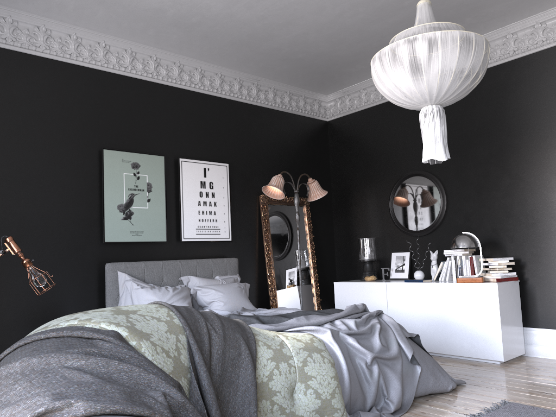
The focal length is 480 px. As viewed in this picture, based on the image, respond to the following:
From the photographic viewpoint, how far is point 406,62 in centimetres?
303

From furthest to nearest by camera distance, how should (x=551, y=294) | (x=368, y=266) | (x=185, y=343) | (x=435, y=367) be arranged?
(x=368, y=266)
(x=551, y=294)
(x=435, y=367)
(x=185, y=343)

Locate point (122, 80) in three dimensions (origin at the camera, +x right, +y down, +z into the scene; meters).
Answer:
(-1.85, -1.64, 5.74)

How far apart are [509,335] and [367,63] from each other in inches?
155

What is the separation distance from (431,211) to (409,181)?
22.0 inches

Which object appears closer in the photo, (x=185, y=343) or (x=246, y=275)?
(x=185, y=343)

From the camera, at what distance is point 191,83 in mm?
6312

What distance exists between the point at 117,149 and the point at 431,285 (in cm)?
408

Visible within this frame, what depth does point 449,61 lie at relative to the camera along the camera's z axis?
117 inches

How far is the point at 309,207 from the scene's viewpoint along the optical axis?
7.53 metres

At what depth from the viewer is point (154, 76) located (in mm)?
5982

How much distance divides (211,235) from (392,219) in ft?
8.70

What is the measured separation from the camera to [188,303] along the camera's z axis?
5189mm

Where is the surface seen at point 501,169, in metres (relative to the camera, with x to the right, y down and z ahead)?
(2.74, -0.60, 5.89)

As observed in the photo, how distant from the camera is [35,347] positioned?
0.95 meters

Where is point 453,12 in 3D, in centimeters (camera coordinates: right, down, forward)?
(195, -230, 537)

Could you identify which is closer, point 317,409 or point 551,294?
point 317,409

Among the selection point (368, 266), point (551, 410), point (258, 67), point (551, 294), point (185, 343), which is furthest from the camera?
point (368, 266)

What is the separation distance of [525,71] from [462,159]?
1249mm

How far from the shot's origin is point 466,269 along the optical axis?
5856 millimetres

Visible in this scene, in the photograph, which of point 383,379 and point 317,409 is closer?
point 317,409

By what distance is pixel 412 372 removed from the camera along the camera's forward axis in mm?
4090

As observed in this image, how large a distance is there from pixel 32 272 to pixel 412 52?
11.5 ft
